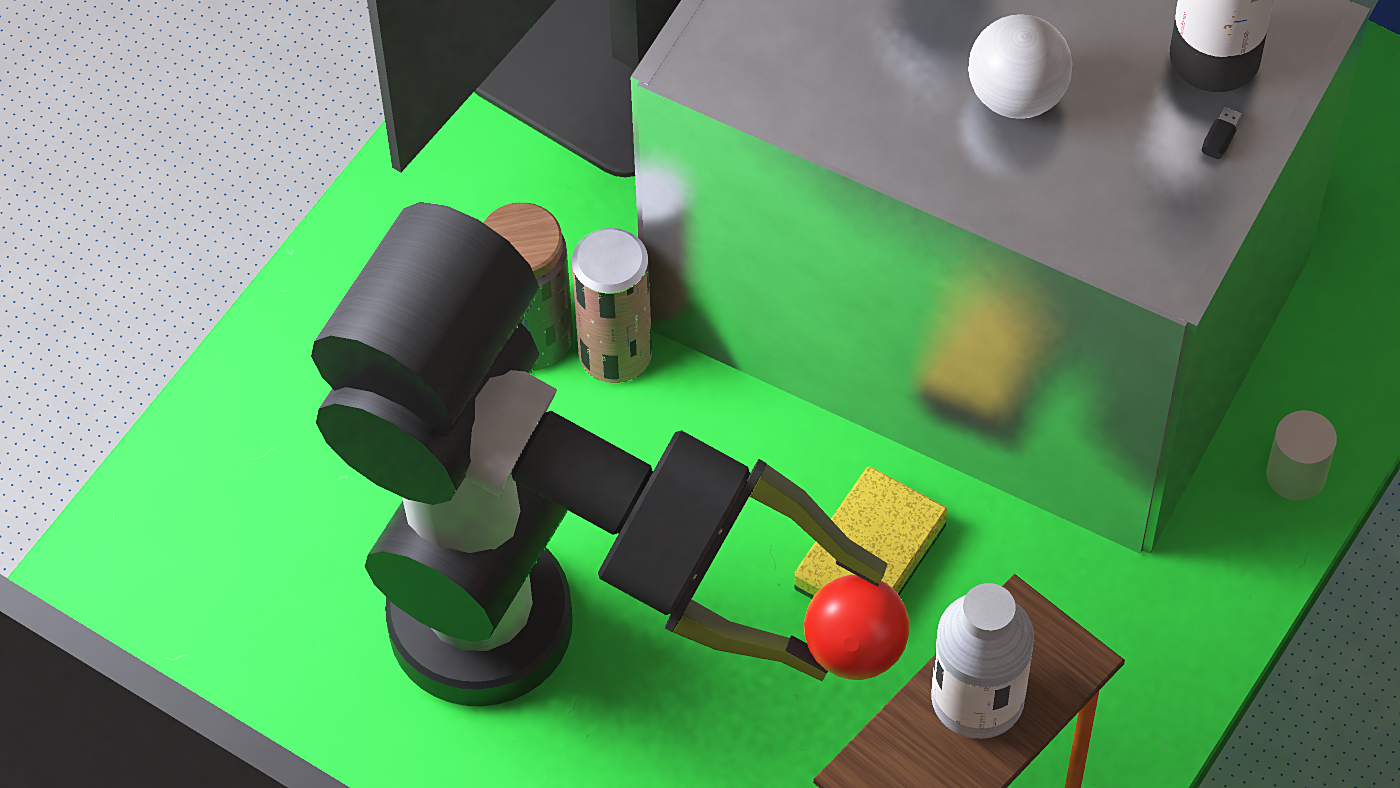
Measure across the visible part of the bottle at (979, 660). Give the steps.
Physical size: about 5.5 cm
Edge pixels: (935, 655), (1029, 666)
Size in the image = sqrt((1029 - 935)^2 + (666 - 655)^2) = 95 px
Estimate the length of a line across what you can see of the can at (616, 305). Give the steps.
Physical size: about 5.2 cm
Edge pixels: (575, 307), (649, 304)
Size in the image = sqrt((649 - 575)^2 + (307 - 304)^2) = 74 px
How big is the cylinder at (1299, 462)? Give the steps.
Physical size: about 6.6 cm
Edge pixels: (1290, 499), (1312, 412)
Size in the image = sqrt((1312 - 1290)^2 + (499 - 412)^2) = 90 px
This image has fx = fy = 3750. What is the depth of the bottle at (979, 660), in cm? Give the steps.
Depth = focal length * physical size / size in the image = 3750 * 5.5 / 95 = 217.1 cm
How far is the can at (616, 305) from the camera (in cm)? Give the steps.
Depth = focal length * physical size / size in the image = 3750 * 5.2 / 74 = 263.5 cm
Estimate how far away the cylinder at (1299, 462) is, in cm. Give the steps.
Depth = focal length * physical size / size in the image = 3750 * 6.6 / 90 = 275.0 cm
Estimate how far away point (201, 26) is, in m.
3.639
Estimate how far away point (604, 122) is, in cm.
280.5
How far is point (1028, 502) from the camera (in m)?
2.652
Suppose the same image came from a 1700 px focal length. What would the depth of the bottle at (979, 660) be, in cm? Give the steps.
Depth = focal length * physical size / size in the image = 1700 * 5.5 / 95 = 98.4 cm
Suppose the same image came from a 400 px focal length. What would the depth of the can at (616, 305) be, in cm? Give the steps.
Depth = focal length * physical size / size in the image = 400 * 5.2 / 74 = 28.1 cm
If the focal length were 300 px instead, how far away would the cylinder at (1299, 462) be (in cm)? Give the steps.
Depth = focal length * physical size / size in the image = 300 * 6.6 / 90 = 22.0 cm
